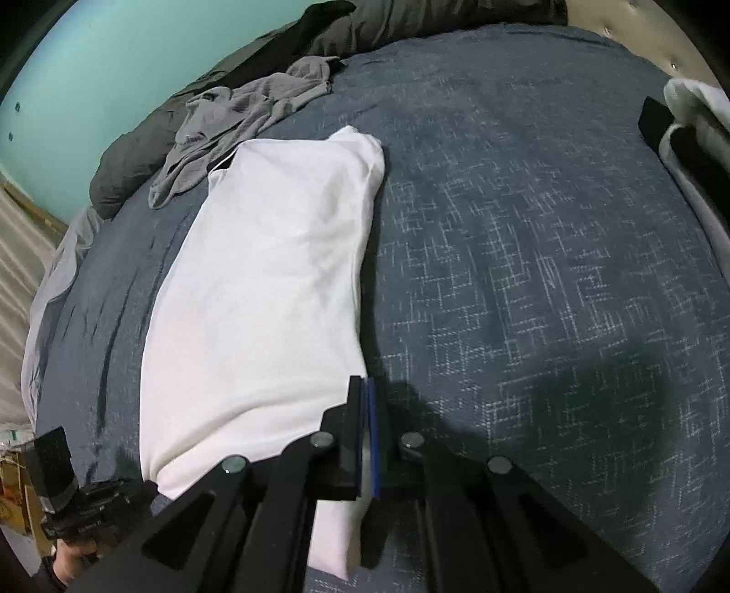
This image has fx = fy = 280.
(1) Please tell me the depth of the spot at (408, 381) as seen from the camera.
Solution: About 13.1 cm
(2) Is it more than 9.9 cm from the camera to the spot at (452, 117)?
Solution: Yes
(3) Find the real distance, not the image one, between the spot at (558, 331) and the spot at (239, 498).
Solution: About 14.0 cm
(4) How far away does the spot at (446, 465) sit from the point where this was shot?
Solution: About 6.7 cm
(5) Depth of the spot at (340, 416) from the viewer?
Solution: About 9.7 cm
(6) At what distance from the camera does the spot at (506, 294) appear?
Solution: About 12.9 cm
